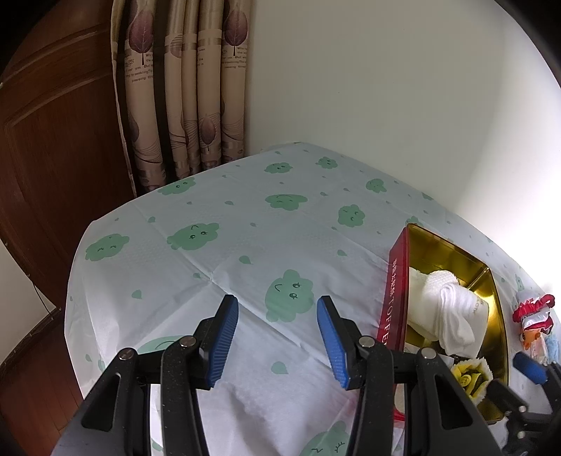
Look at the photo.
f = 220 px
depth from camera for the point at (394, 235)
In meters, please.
It's about 0.306 m away.
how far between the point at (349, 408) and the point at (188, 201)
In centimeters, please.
Somewhere around 31.8 cm.
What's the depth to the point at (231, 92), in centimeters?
56.7 cm.
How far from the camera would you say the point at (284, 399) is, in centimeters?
That's 13.2 cm.
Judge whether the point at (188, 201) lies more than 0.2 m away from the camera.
Yes.
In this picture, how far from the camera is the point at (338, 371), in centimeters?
Looks like 7.1 cm.
